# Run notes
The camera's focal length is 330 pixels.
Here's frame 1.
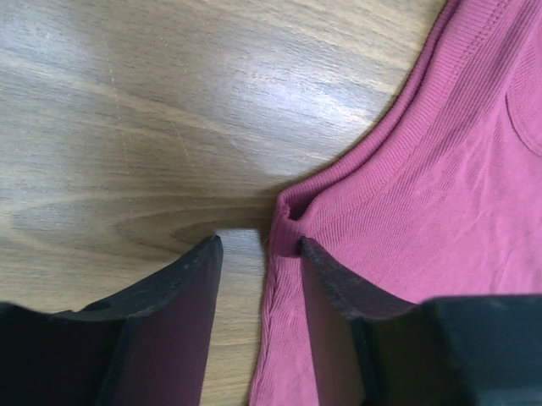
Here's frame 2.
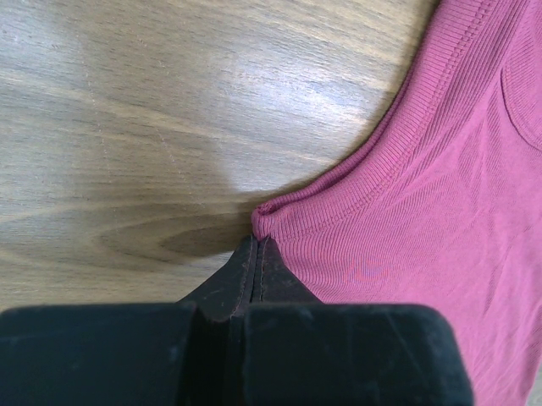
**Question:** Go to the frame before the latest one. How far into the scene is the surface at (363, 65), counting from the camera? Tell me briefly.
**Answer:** About 14 centimeters.

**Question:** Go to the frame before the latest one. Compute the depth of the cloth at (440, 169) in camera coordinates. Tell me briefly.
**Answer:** The depth is 18 centimeters.

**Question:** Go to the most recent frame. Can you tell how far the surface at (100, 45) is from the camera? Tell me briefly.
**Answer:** It's roughly 10 centimeters from the lens.

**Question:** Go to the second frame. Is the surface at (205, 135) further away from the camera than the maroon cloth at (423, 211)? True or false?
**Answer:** False.

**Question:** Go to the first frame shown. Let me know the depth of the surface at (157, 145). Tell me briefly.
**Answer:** Roughly 13 centimeters from the viewpoint.

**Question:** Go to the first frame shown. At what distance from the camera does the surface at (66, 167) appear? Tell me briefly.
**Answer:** I'd say 12 centimeters.

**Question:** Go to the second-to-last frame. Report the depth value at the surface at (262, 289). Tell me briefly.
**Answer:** Looks like 18 centimeters.

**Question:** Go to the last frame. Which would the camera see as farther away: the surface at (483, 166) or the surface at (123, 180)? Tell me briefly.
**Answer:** That's the surface at (483, 166).

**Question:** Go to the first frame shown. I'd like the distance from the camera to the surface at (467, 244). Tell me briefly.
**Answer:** 22 centimeters from the camera.

